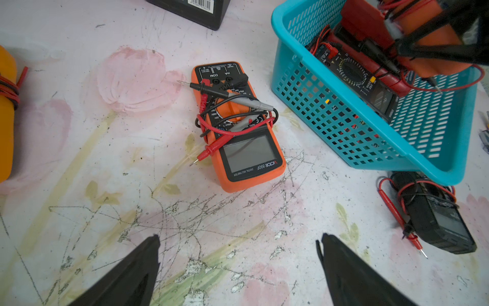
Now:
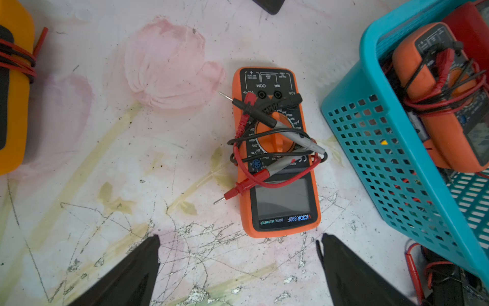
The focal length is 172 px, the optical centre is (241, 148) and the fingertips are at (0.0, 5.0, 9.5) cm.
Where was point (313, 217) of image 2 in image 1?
[278, 162]
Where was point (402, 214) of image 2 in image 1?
[361, 153]
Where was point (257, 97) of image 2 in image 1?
[212, 83]
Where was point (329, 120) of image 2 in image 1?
[280, 95]
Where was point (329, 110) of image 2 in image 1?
[276, 86]
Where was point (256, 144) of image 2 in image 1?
[218, 117]
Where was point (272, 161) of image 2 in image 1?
[233, 125]
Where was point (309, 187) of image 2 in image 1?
[270, 140]
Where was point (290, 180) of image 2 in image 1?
[248, 131]
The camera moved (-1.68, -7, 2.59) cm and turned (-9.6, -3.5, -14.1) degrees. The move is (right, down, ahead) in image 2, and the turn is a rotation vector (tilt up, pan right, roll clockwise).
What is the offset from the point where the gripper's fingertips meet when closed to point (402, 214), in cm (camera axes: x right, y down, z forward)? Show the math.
Match in image 1: (361, 153)
Lens distortion: small
With the camera's turn undone = (361, 153) rotated by (9.6, 3.5, 14.1) degrees = (375, 156)
Parallax in y = 156 − 214 = -58 px
Pixels from centre = 156 − 148 = 8 px
Depth = (focal length × move down − pixels from centre × move ahead) / parallax = (172 × (-7) − 8 × 2.59) / (-58) = (-1204 − 20.72) / (-58) = -1224.72 / (-58) = 21.1 cm
Right of the camera ≈ 19.9 cm
Down from the camera ≈ 7.5 cm
From the fingertips = (right, down, depth) − fingertips = (19.9, 7.5, 21.1) − (0.0, 5.0, 9.5) = (19.9, 2.5, 11.6) cm
Between the fingers? no
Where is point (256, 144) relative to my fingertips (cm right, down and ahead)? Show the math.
Match in image 1: (218, 117)
Lens distortion: small
With the camera's turn undone = (218, 117) rotated by (9.6, 3.5, 14.1) degrees = (240, 83)
Parallax in y = 83 − 144 = -61 px
Pixels from centre = 83 − 148 = -65 px
Depth = (focal length × move down − pixels from centre × move ahead) / parallax = (172 × (-7) − (-65) × 2.59) / (-61) = (-1204 − (-168.35)) / (-61) = -1035.65 / (-61) = 17.0 cm
Right of the camera = (x − centre x) × depth / focal length = (256 − 241) × 17.0 / 172 = 1.5 cm
Down from the camera = (y − centre y) × depth / focal length = (144 − 148) × 17.0 / 172 = -0.4 cm
From the fingertips = (right, down, depth) − fingertips = (1.5, -0.4, 17.0) − (0.0, 5.0, 9.5) = (1.5, -5.4, 7.5) cm
Between the fingers? no
